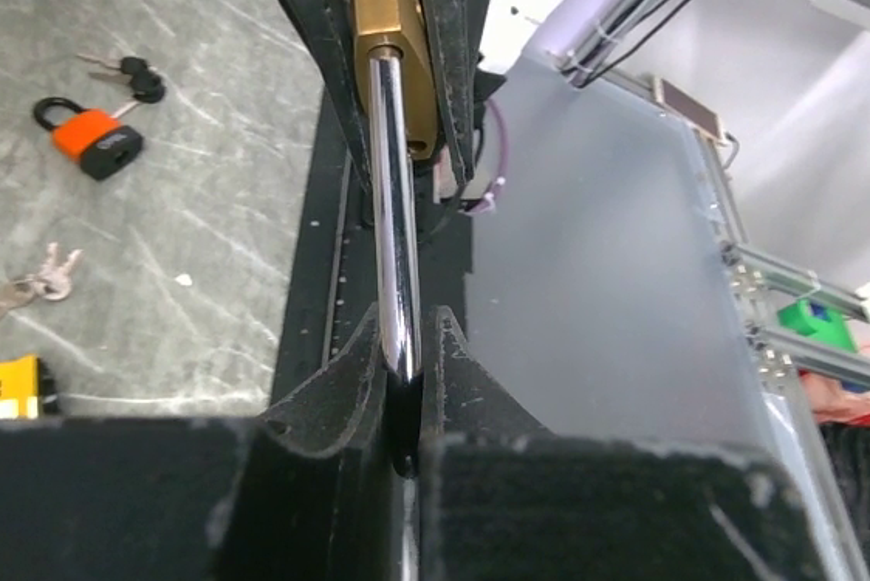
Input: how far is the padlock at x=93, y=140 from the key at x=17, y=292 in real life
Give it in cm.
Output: 11.6 cm
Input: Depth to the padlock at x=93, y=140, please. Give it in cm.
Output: 42.0 cm
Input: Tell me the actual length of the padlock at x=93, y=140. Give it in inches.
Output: 3.0 in
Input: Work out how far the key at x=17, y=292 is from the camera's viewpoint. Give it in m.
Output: 0.367 m
